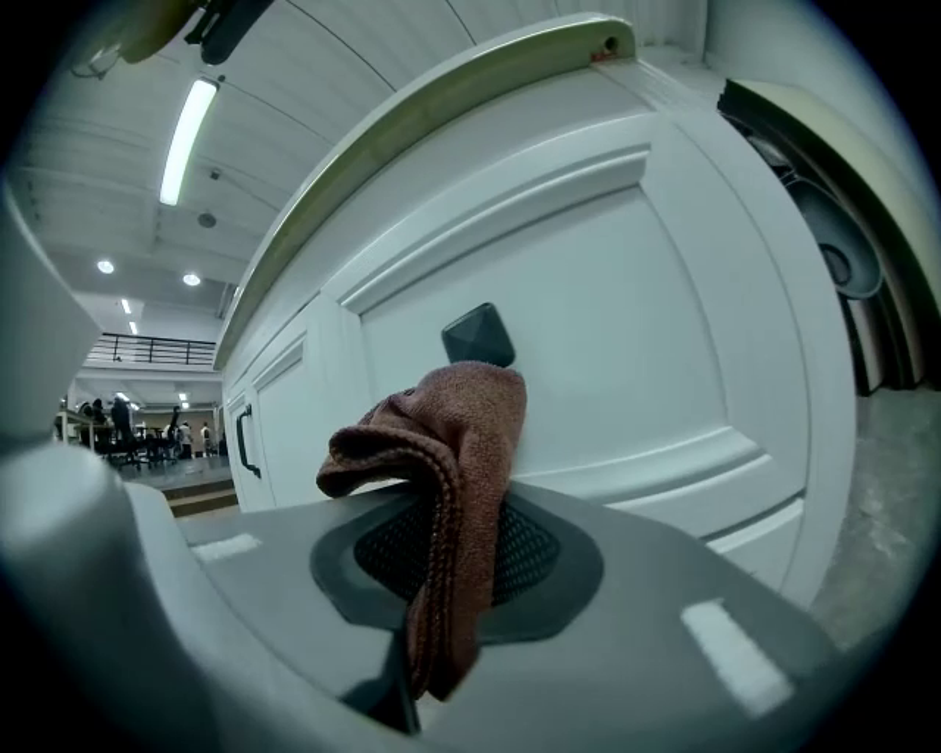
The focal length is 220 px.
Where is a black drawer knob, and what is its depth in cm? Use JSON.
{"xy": [478, 334], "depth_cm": 9.6}
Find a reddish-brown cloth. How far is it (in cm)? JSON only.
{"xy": [440, 456], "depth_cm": 7.6}
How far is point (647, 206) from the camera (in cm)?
7.5
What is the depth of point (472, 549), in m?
0.072
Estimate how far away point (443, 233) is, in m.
0.118
